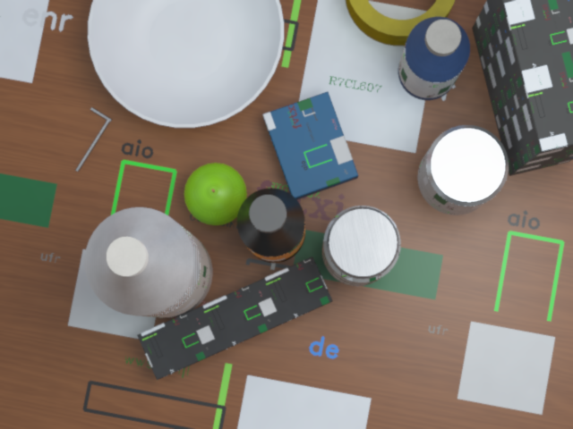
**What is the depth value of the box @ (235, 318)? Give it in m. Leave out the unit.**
1.32

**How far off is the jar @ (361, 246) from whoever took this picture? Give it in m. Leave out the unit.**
1.22

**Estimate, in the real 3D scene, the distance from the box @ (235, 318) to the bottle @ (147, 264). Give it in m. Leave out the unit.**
0.27

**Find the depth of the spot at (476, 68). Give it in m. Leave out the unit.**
1.38

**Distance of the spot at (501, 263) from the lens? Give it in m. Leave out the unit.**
1.36

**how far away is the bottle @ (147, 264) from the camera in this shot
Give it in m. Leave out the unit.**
1.07

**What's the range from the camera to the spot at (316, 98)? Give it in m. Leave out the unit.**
1.35

